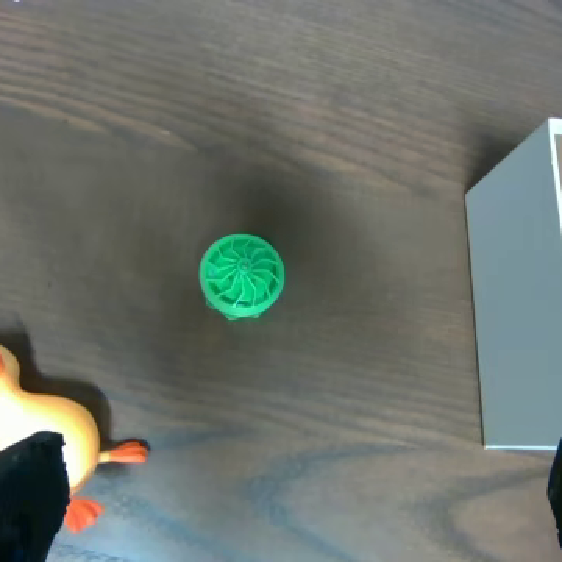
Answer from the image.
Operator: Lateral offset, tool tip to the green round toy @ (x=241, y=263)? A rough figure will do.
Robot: 4cm to the left
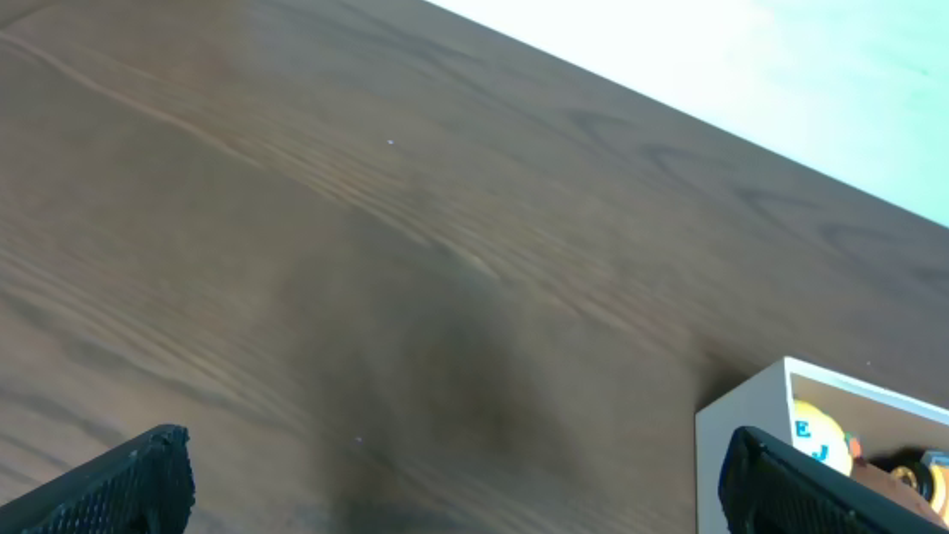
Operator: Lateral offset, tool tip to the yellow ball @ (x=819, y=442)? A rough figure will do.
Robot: 22cm to the right
